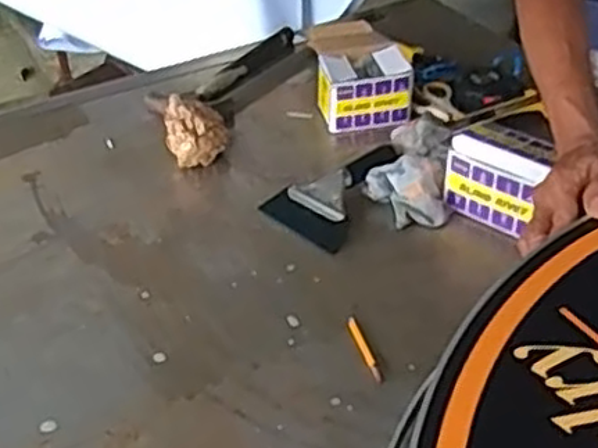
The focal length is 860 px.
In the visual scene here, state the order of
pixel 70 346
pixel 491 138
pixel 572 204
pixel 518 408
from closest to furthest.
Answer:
pixel 518 408 < pixel 572 204 < pixel 70 346 < pixel 491 138

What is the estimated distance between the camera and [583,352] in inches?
25.16

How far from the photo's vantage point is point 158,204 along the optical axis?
3.506 feet

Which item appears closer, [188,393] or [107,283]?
[188,393]

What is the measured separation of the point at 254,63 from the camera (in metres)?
1.345

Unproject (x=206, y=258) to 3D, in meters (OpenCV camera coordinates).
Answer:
(-0.107, 0.040, 0.980)

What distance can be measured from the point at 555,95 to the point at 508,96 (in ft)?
1.031

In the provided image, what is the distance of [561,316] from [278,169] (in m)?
0.569

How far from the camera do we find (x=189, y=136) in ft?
3.602

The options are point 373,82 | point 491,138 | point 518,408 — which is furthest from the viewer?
point 373,82

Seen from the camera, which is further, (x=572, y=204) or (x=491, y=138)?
(x=491, y=138)

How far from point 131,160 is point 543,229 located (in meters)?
0.586

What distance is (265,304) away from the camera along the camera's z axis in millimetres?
916

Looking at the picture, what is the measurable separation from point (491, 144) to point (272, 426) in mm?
411

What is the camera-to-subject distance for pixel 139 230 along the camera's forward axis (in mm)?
1024

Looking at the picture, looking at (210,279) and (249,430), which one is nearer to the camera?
(249,430)

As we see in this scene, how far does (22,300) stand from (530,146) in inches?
23.51

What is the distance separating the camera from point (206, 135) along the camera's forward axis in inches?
43.44

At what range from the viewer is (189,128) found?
3.602ft

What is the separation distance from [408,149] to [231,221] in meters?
0.245

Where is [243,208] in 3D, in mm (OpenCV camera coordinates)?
(-69, -19, 1061)

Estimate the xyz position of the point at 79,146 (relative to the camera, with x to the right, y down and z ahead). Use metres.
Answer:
(-0.307, -0.109, 1.183)

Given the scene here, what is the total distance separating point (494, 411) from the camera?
0.606m
